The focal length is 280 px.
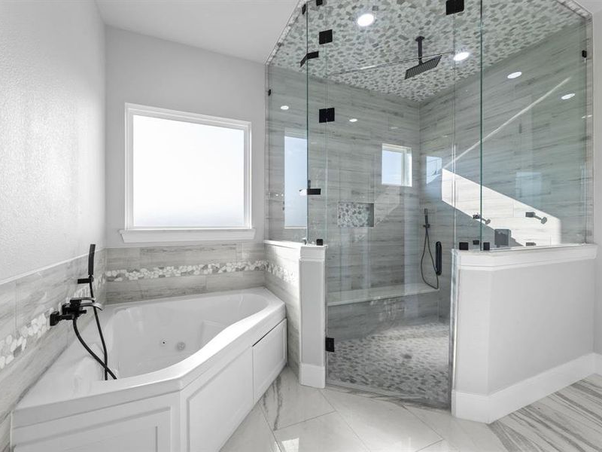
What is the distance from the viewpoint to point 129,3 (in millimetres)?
2021

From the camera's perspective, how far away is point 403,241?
247 cm

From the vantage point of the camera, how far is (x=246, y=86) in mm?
2741

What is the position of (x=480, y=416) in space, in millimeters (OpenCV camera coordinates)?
(1037, 1100, 1641)

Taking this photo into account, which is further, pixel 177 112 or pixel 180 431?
pixel 177 112

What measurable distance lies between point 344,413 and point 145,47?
318 centimetres

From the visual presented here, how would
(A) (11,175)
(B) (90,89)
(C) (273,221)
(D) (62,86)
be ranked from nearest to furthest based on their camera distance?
(A) (11,175) < (D) (62,86) < (B) (90,89) < (C) (273,221)

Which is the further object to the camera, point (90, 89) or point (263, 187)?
point (263, 187)

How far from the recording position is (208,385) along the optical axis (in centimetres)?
133

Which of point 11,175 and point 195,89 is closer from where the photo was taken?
point 11,175

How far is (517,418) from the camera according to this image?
1.68 meters

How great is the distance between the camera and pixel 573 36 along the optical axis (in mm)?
2203

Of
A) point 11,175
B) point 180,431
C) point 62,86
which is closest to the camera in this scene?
point 11,175

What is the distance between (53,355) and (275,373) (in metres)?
1.32

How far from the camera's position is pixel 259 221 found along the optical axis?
2.80m

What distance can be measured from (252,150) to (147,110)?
96cm

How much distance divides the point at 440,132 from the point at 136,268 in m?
2.71

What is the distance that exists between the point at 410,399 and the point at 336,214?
4.51 feet

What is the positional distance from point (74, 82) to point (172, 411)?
5.88 ft

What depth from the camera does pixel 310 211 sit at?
2.16 meters

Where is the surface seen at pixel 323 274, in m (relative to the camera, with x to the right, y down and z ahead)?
(0.16, 0.34, 1.96)

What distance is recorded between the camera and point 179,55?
8.18 ft

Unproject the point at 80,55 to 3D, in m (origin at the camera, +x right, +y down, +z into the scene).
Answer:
(-1.32, -1.02, 1.64)
